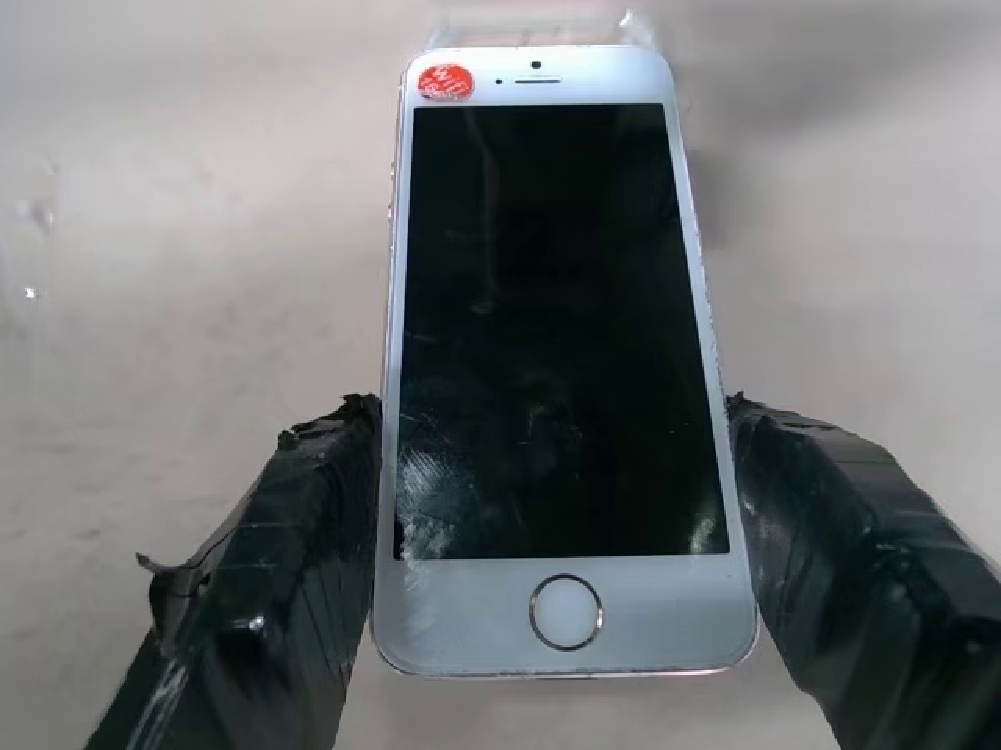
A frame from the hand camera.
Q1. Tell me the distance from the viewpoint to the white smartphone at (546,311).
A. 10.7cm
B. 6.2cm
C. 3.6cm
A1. A

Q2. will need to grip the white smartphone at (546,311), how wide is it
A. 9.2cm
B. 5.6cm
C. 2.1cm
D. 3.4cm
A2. B

